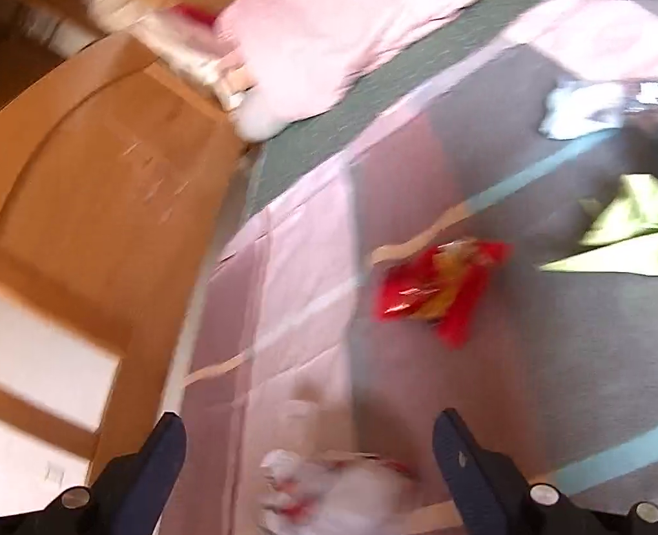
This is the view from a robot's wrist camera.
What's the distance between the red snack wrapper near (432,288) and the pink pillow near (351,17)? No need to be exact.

55 centimetres

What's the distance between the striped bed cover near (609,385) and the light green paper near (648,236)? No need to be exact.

8 centimetres

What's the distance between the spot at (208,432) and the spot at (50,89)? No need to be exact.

61 centimetres

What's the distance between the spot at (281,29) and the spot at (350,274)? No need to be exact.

55 centimetres

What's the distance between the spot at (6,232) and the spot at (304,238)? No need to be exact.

38 centimetres

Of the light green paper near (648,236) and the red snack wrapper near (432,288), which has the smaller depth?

the light green paper

